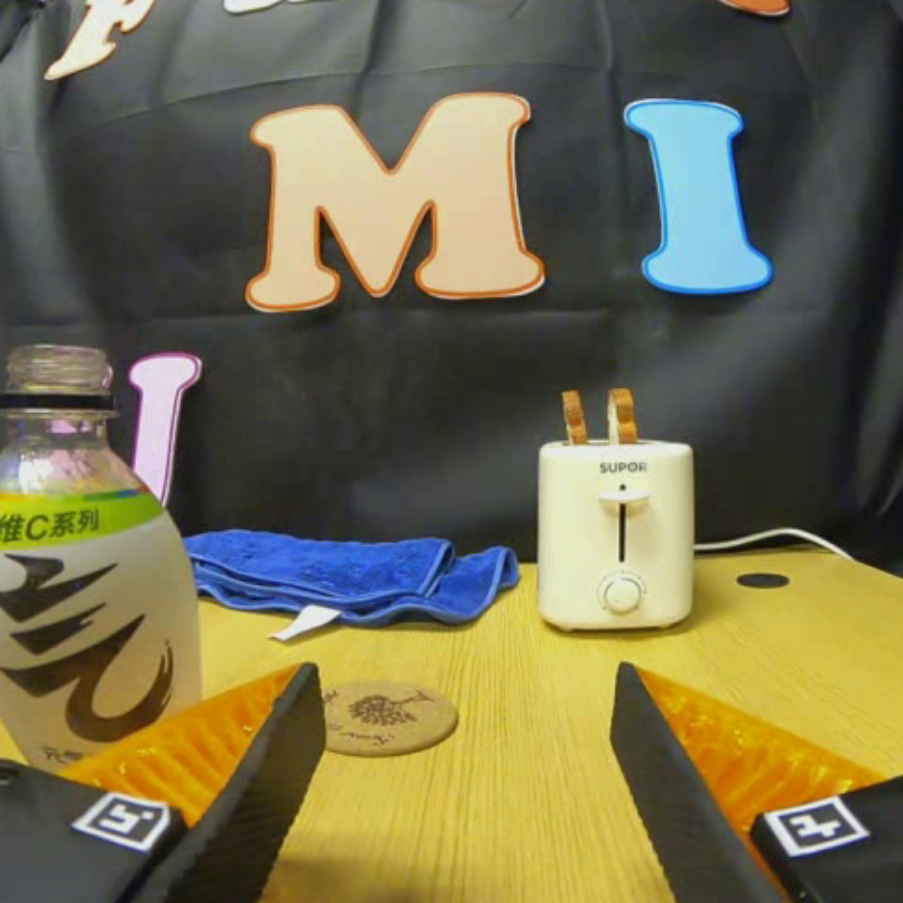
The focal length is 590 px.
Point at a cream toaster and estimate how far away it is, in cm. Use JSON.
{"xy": [612, 532], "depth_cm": 35.0}
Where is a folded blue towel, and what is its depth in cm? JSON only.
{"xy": [352, 571], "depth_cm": 46.7}
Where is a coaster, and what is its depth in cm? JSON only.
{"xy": [392, 716], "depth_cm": 26.6}
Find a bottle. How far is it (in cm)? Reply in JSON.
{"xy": [73, 593], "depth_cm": 8.9}
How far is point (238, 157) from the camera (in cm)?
58.2
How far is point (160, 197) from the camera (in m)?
0.599
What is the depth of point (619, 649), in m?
0.348
